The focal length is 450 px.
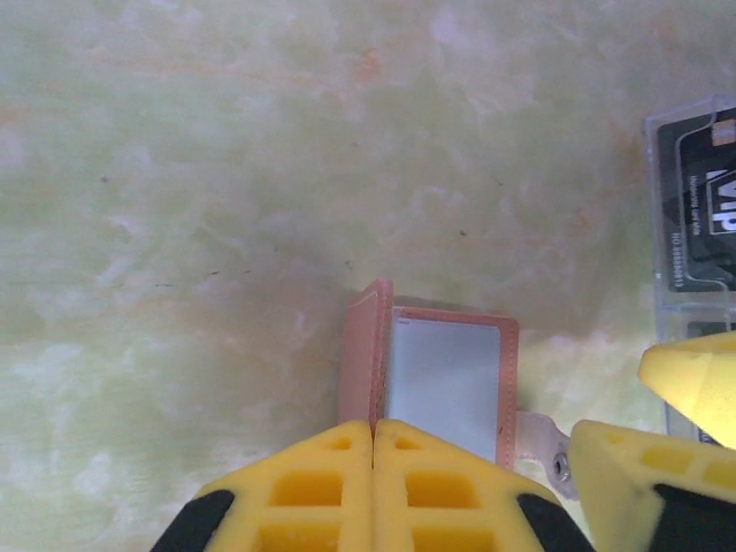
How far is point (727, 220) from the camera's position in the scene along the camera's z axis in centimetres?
21.2

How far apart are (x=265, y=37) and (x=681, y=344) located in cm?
19.3

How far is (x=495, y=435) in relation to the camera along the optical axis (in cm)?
19.5

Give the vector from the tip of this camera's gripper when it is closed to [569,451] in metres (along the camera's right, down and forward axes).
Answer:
(0.060, 0.023, 0.040)

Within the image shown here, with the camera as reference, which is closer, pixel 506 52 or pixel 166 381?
pixel 166 381

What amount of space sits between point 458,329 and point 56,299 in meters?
0.148

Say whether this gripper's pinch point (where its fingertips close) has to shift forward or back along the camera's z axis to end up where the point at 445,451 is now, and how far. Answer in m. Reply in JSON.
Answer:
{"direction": "back", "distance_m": 0.020}

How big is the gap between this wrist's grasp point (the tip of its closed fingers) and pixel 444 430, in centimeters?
10.3

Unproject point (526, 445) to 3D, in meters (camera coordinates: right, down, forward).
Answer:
(0.068, 0.073, 0.193)

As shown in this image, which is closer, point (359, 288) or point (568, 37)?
point (359, 288)

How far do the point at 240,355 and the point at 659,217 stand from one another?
0.216 meters

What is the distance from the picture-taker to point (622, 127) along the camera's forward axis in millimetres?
227

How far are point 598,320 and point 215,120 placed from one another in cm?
19.3

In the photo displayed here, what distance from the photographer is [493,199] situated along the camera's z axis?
0.660 ft

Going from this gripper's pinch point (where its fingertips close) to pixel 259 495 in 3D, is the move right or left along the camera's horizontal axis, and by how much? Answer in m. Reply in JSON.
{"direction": "left", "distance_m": 0.016}

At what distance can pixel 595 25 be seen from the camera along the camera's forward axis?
0.731 feet

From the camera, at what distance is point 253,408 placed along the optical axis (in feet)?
0.543

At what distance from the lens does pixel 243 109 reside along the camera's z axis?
167 mm

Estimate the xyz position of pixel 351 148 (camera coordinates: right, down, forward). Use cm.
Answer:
(-0.7, -5.0, 18.0)

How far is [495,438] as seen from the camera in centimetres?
19.5

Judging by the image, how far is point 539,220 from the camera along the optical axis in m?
0.209

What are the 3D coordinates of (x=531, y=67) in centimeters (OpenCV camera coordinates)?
(7.7, -9.7, 21.0)

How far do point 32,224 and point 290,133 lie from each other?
3.60 inches

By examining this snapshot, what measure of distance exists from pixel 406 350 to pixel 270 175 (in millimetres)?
86

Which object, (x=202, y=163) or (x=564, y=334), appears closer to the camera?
(x=202, y=163)
